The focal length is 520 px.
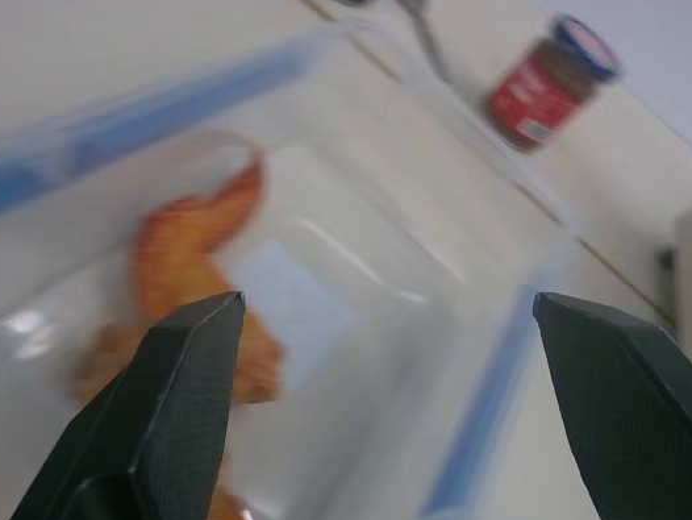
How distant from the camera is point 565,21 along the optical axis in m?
0.340

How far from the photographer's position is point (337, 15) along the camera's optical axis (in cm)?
33.8

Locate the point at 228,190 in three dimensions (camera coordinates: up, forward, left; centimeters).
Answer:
(2.6, 19.6, 4.4)

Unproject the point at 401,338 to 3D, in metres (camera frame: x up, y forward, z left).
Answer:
(-0.034, 0.225, -0.024)

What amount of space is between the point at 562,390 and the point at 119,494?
0.234 feet

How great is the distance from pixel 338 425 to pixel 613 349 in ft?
0.429

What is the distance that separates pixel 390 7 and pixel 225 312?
0.350 metres

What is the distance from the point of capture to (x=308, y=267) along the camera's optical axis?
0.716 feet

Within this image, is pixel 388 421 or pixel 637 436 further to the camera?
pixel 388 421

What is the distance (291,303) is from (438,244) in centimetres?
9.6

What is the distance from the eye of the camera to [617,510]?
7.0 cm

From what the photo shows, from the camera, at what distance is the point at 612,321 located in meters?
0.075

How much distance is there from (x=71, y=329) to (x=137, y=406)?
0.354 ft

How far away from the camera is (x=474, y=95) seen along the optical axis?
0.363m

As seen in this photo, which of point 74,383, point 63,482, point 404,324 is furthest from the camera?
point 404,324

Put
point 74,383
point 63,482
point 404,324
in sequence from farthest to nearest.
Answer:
1. point 404,324
2. point 74,383
3. point 63,482

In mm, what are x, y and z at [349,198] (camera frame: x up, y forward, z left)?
(30, 252, -2)

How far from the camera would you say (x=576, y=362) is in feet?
0.276

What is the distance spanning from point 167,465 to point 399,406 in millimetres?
151

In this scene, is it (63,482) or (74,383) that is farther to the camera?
(74,383)

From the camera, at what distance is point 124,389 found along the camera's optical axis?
6.6cm

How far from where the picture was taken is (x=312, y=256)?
22.3 cm

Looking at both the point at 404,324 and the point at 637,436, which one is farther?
the point at 404,324
